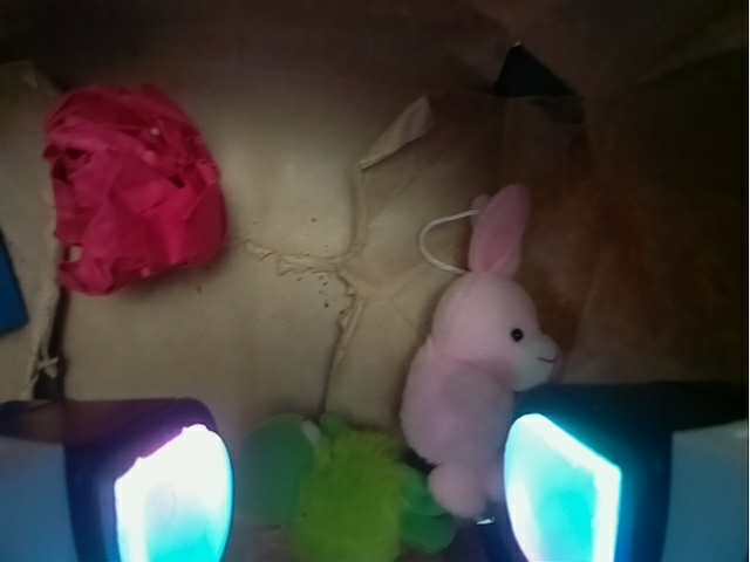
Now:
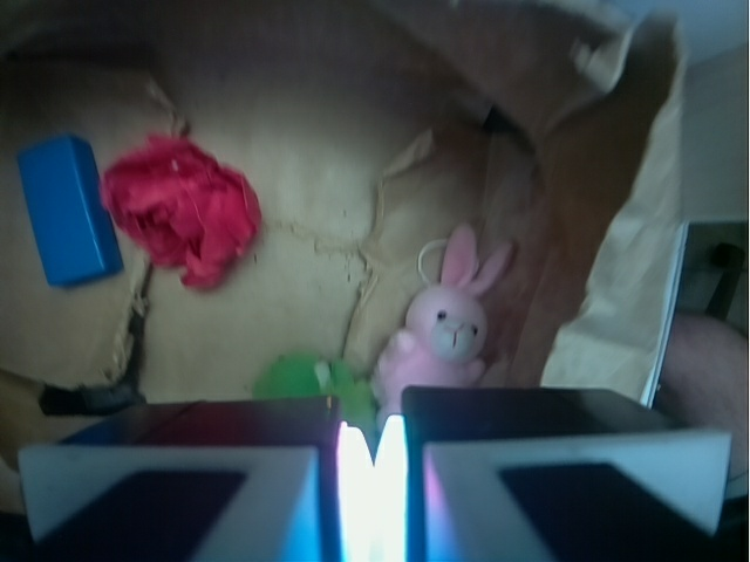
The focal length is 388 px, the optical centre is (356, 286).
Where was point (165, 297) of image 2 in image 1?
[88, 350]
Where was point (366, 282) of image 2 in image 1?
[349, 310]
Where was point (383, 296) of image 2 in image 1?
[374, 327]
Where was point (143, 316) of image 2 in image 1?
[57, 376]
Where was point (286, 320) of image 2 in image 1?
[248, 367]
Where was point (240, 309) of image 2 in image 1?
[186, 358]
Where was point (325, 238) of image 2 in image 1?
[290, 255]
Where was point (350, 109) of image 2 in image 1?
[311, 77]
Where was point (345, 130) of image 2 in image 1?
[305, 106]
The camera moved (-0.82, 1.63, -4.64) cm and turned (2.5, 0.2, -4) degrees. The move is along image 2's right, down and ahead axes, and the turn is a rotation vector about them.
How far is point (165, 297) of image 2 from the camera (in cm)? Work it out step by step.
Same point in image 1: (88, 350)
Lens distortion: too large to triangulate
Depth by eye ≈ 17.6 cm
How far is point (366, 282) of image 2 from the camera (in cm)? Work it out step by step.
Same point in image 1: (349, 310)
Lens distortion: small
Corrected for the turn = (349, 310) rotated by (-2.5, -0.2, 4) degrees = (345, 326)
Parallax in y = 326 − 282 = 44 px
Pixels from centre = 326 − 286 = 40 px
Depth = (focal length × move down − pixels from centre × move ahead) / parallax = (388 × 1.63 − 40 × (-4.64)) / 44 = (632.44 − (-185.6)) / 44 = 818.04 / 44 = 18.6 cm
